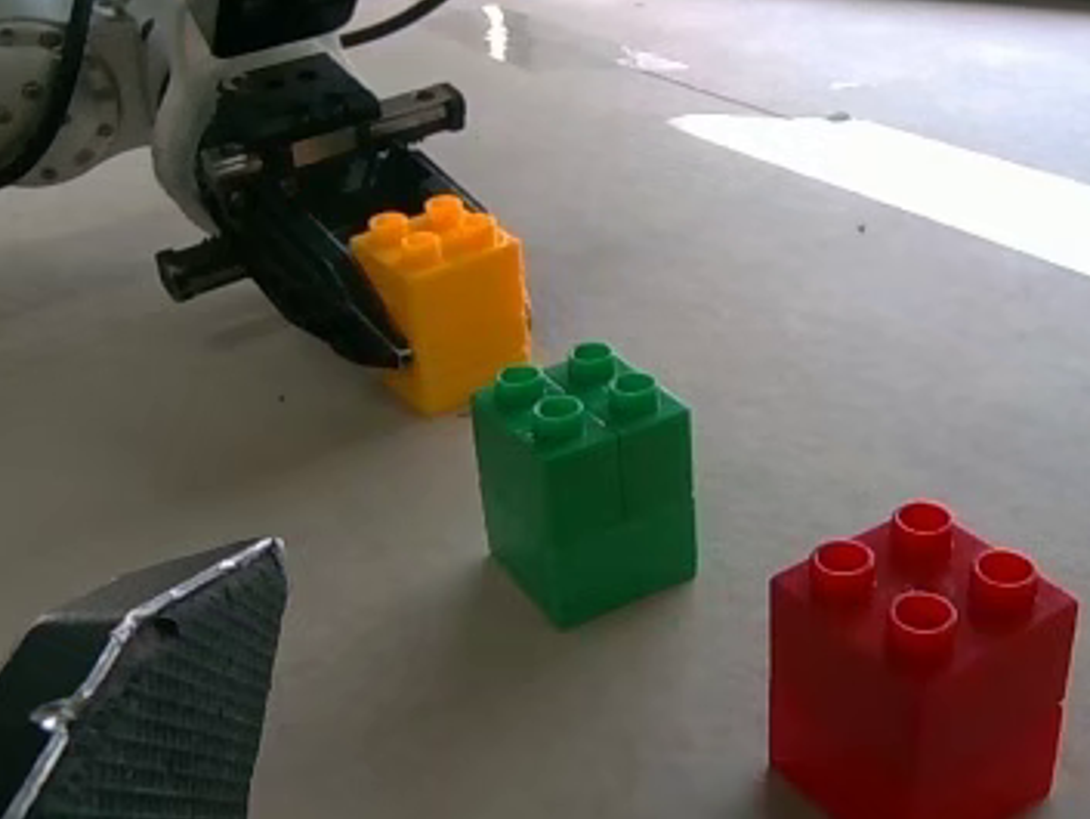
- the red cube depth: 152 mm
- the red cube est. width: 49 mm
